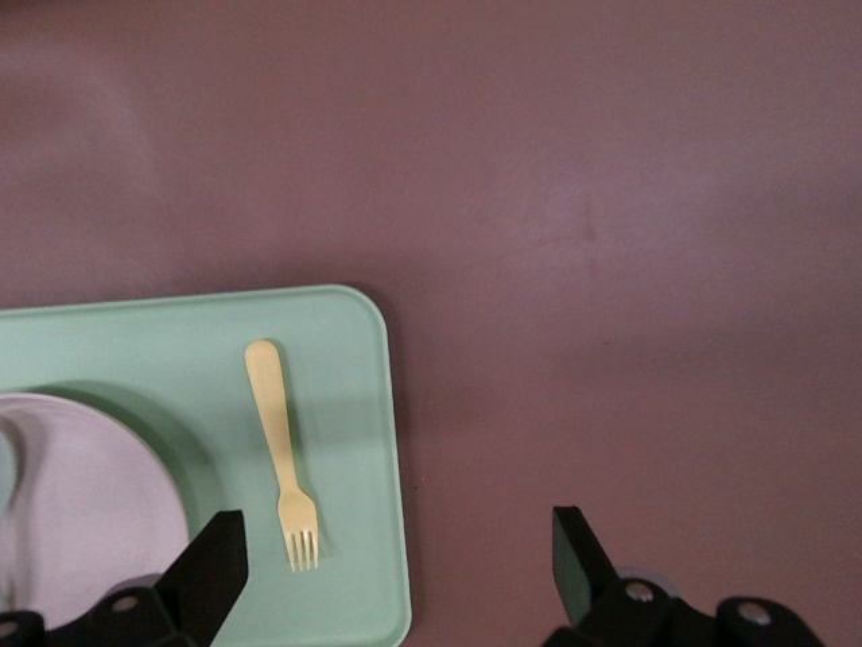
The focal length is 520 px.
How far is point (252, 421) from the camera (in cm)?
34.8
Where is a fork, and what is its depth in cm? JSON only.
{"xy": [298, 511], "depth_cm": 35.3}
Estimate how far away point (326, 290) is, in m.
0.337
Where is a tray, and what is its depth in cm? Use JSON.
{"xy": [156, 363], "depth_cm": 34.2}
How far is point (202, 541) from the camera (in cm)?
12.9
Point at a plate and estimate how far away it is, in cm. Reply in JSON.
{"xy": [94, 522], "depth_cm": 35.2}
